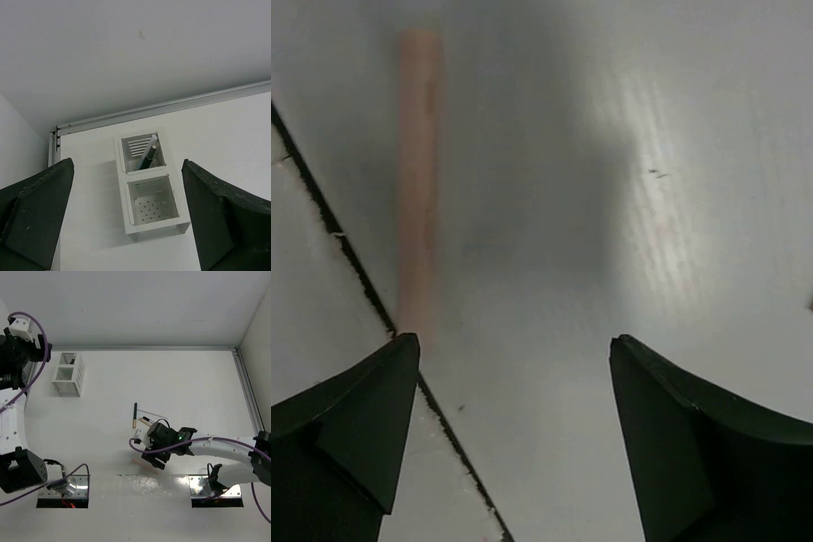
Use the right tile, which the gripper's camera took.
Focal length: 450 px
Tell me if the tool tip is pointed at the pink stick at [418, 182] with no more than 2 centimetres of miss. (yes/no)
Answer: No.
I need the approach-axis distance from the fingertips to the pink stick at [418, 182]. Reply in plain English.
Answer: The fingertips would draw level with the pink stick at [418, 182] after a forward move of 6.0 centimetres.
